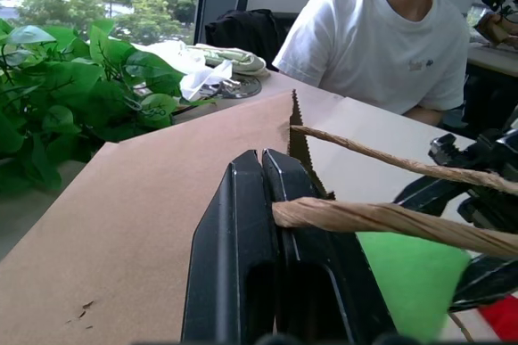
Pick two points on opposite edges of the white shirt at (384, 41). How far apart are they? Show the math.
Actual size ≈ 43.2 cm
Endpoints: (300, 13), (465, 69)
Apparent size = √((465 - 300)² + (69 - 13)²) = 174 px
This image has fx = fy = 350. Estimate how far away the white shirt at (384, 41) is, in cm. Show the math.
Depth = focal length × actual size / apparent size = 350 × 43.2 / 174 = 86.9 cm
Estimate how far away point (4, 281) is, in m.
0.14
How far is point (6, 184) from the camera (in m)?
0.31
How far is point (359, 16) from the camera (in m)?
0.81
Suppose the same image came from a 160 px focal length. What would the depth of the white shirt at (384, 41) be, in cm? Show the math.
Depth = focal length × actual size / apparent size = 160 × 43.2 / 174 = 39.7 cm
